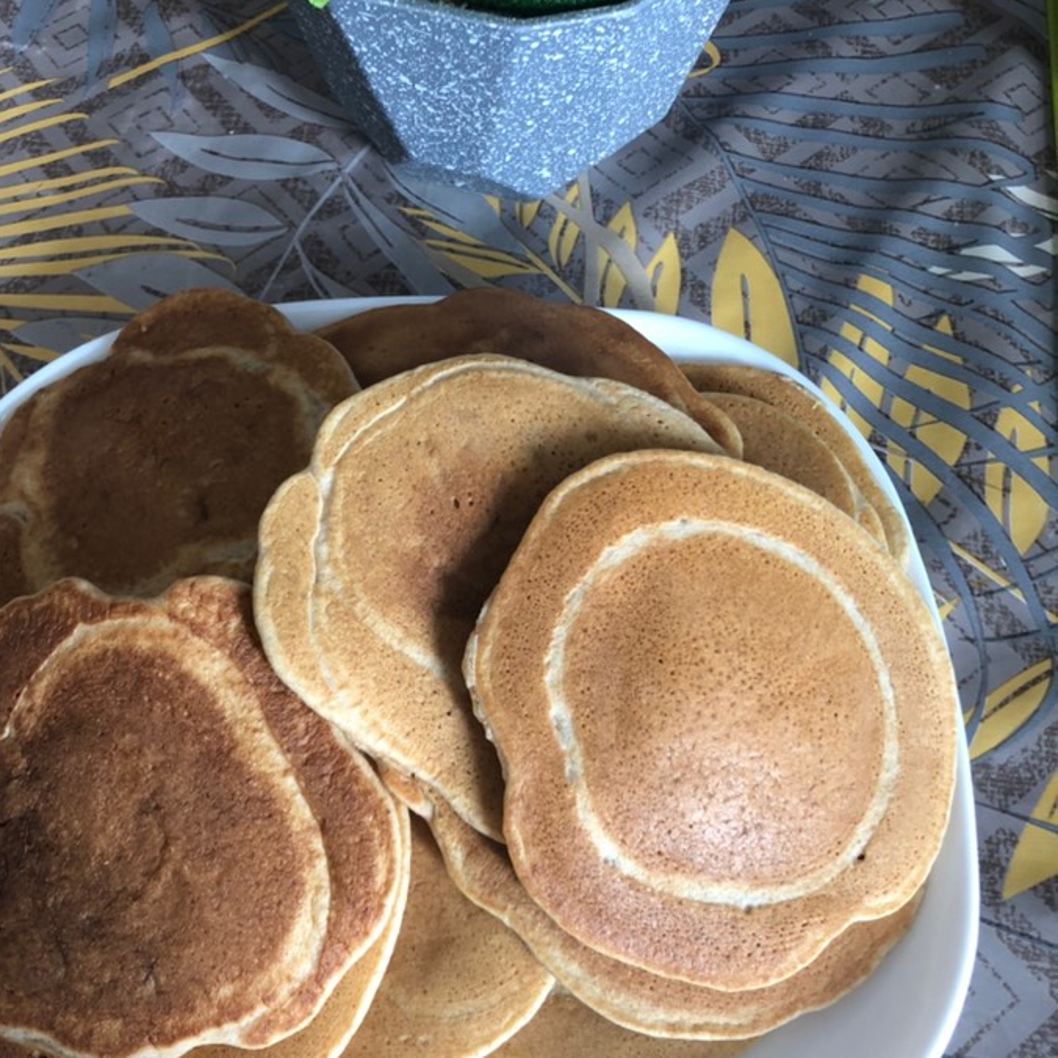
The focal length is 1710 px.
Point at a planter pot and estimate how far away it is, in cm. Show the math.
Pixel: (525, 64)
Endpoints: (337, 100), (722, 14)
Size in pixels = √((722 - 337)² + (100 - 14)²) = 394 px
Physical size ≈ 9.9 cm
Depth = focal length · physical size / size in pixels = 1710 · 9.9 / 394 = 43.0 cm
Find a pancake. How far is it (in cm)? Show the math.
Pixel: (714, 720)
Endpoints: (617, 457), (805, 964)
Size in pixels = √((805 - 617)² + (964 - 457)²) = 541 px
Physical size ≈ 10.6 cm
Depth = focal length · physical size / size in pixels = 1710 · 10.6 / 541 = 33.5 cm
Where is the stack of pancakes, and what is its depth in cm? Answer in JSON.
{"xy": [415, 720], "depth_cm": 33.9}
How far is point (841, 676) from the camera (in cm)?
34.3
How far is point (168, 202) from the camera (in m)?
0.495
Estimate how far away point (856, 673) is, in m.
0.345
